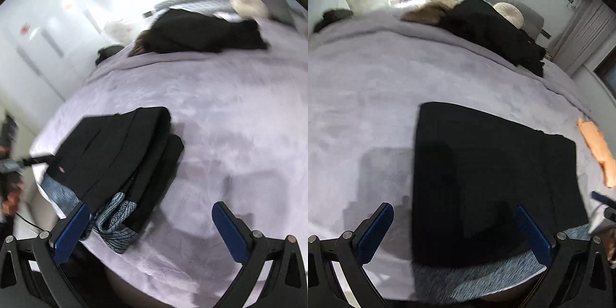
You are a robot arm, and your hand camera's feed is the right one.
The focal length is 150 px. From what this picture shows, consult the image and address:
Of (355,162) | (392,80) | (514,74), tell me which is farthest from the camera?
(514,74)

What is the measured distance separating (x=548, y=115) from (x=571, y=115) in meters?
0.272

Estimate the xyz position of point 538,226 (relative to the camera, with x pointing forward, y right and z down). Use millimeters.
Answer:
(76, 50, 45)

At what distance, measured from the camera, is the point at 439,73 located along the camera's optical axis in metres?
0.266

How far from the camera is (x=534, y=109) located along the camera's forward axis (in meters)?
0.347

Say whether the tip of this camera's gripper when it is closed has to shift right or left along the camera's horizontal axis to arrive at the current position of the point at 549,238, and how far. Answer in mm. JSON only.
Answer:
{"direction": "right", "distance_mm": 59}

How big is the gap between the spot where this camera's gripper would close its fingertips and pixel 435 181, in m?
0.042

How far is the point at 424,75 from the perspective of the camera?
0.817 feet

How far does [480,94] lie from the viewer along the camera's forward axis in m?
0.276

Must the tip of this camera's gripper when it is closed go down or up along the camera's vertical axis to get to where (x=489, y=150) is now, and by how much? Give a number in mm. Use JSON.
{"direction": "up", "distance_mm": 48}

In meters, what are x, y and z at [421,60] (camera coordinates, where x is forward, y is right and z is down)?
(0.272, -0.085, -0.211)

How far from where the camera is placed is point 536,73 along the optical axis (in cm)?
51.0

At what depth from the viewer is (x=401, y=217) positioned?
5.54 inches

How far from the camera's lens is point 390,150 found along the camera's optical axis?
6.85 inches

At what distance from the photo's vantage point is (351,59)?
0.211 m

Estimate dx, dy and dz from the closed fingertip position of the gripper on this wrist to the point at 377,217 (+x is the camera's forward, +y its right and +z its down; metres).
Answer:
(-0.047, -0.048, -0.001)

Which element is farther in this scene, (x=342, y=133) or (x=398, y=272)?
(x=342, y=133)

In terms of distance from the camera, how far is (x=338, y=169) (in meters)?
0.138

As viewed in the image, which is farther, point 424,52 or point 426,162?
point 424,52

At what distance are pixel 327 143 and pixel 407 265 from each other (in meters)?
0.194

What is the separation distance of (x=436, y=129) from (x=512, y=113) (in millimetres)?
180

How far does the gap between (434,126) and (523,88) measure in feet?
1.068

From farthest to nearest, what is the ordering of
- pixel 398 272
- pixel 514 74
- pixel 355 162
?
pixel 514 74 > pixel 355 162 > pixel 398 272

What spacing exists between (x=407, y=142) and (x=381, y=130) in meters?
0.043

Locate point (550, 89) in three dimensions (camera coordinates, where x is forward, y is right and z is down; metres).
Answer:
(0.504, 0.379, -0.281)

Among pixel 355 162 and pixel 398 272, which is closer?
pixel 398 272

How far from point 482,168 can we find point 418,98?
146 mm
